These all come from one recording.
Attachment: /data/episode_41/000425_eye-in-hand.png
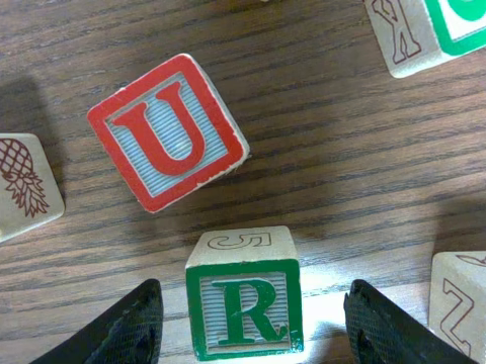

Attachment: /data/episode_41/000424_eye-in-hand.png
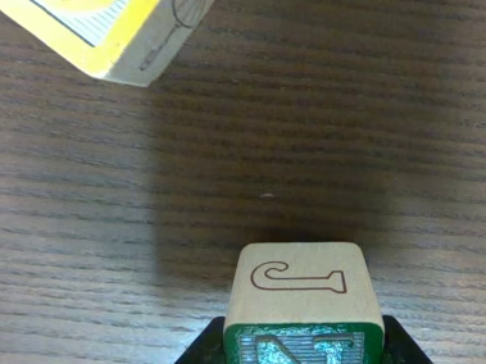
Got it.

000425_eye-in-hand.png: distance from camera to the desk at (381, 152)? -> The z-distance from the camera to the desk at (381, 152) is 108 mm.
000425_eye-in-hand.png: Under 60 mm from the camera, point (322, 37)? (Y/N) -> N
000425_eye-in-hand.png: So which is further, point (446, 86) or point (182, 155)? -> Comparing point (182, 155) and point (446, 86), the more distant object is point (446, 86).
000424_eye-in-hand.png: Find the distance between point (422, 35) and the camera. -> The image puts point (422, 35) at a depth of 97 mm.
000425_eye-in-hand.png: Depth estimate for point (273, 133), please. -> Seen from the camera, point (273, 133) lies at a depth of 108 mm.
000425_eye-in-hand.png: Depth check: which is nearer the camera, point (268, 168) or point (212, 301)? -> Of point (268, 168) and point (212, 301), nearest the camera position is point (212, 301).
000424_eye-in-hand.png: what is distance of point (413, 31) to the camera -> The z-distance from the camera to point (413, 31) is 97 mm.
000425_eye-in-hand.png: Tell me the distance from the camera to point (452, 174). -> The estimated depth of point (452, 174) from the camera is 108 mm.
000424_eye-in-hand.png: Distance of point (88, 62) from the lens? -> The range from the camera to point (88, 62) is 73 mm.
